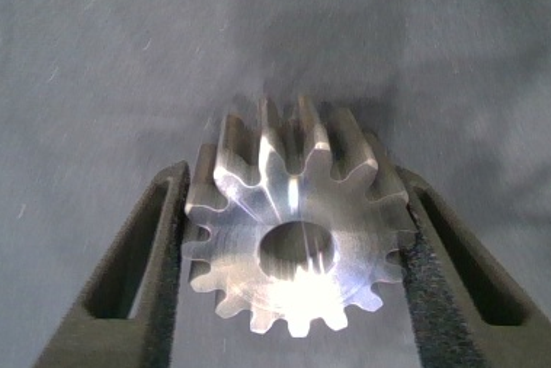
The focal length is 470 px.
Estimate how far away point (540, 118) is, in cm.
13.2
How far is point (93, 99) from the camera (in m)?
0.134
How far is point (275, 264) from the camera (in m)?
0.109
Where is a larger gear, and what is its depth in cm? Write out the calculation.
Pixel: (297, 200)
Opposite edges: (189, 191), (399, 245)
Size in the image = √((399 - 189)² + (245 - 191)²) = 217 px
Physical size ≈ 4.7 cm
Distance = focal length × physical size / size in the image = 470 × 4.7 / 217 = 10.2 cm
